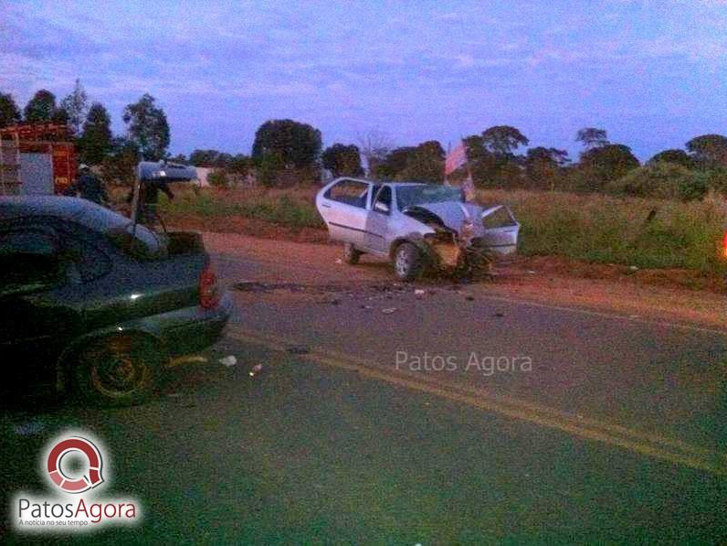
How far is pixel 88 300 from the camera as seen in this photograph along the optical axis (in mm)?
6162

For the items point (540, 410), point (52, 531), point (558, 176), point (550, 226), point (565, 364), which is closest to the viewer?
point (52, 531)

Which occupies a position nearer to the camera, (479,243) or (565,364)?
(565,364)

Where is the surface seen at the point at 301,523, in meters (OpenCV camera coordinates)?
(-0.33, 1.33, 4.44)

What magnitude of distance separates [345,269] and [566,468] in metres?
9.91

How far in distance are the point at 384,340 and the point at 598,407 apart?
113 inches

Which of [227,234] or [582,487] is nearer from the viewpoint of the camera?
[582,487]

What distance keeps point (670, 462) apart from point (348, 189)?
34.5ft

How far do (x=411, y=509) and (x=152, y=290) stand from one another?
2858mm

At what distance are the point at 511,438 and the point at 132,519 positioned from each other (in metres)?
2.59

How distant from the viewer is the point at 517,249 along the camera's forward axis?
16.7 metres

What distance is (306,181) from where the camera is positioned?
4147 cm

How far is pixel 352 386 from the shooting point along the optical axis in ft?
23.0

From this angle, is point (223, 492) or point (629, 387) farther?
point (629, 387)

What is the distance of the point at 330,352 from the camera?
8219 millimetres

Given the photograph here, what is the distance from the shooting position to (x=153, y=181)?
7264 millimetres

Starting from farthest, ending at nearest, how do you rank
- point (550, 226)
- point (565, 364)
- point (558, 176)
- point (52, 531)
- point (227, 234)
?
1. point (558, 176)
2. point (227, 234)
3. point (550, 226)
4. point (565, 364)
5. point (52, 531)

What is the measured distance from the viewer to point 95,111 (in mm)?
28041

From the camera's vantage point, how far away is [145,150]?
67.6ft

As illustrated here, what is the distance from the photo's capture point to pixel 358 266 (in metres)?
15.3

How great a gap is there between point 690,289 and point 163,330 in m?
9.64

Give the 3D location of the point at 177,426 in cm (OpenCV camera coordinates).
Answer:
(-132, 109, 594)

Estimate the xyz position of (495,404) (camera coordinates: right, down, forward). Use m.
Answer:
(1.04, 1.03, 6.55)
